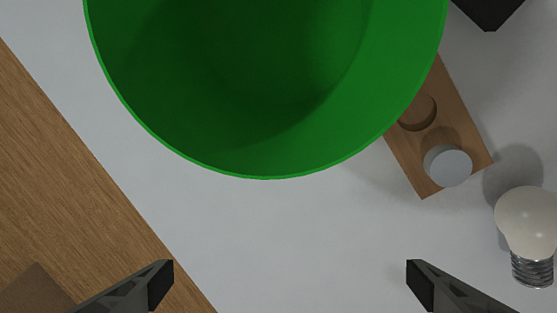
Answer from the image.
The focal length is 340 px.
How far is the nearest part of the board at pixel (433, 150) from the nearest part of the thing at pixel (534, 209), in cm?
2.5 centimetres

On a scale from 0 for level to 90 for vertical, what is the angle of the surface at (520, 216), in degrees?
52 deg

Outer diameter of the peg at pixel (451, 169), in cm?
2.7 centimetres

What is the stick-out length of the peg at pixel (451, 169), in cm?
1.4 centimetres

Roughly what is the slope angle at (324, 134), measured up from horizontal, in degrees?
88 deg

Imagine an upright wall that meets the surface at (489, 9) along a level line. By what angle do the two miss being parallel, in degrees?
90 deg

